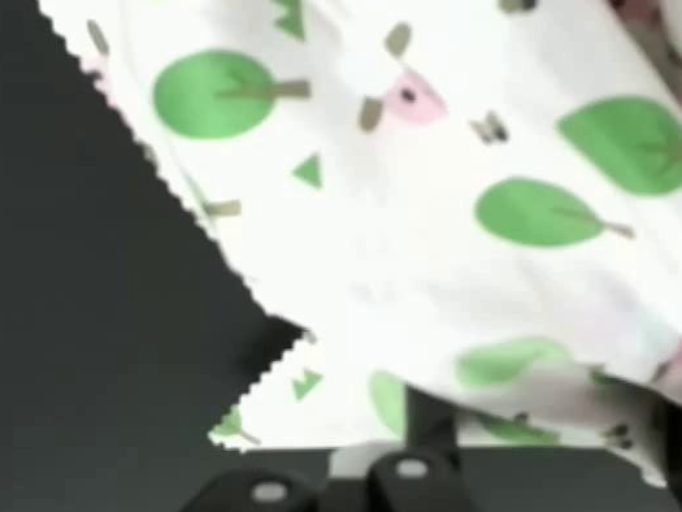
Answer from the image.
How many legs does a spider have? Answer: A spider has eight legs.
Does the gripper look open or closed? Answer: It's hard to tell
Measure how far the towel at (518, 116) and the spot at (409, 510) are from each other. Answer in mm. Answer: 52 mm
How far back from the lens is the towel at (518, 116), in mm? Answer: 124 mm
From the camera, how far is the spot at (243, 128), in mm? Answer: 138 mm
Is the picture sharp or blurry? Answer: Somewhat blurry, with bright overexposed areas
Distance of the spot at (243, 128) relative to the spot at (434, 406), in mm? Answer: 51 mm
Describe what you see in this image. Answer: A white cloth with zigzag edges and a print of green trees and pink and brown shapes lies over a dark surface, with dark gripper parts at the bottom edge.
